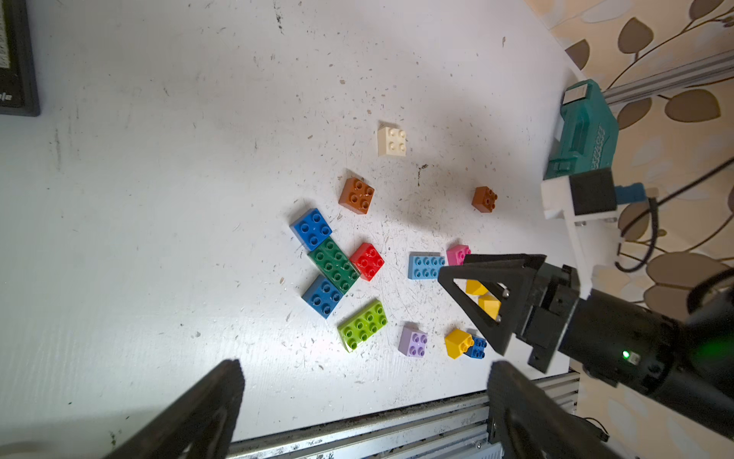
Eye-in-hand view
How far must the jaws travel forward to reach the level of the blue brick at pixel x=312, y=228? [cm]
approximately 18.0 cm
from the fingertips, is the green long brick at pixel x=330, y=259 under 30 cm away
yes
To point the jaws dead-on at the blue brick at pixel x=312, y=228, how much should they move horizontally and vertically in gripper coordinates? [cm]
left: 5.7 cm / down: 3.4 cm
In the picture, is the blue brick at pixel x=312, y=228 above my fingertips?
yes
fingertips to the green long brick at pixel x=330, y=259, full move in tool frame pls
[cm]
left: 4.0 cm / down: 7.2 cm / forward: 18.4 cm
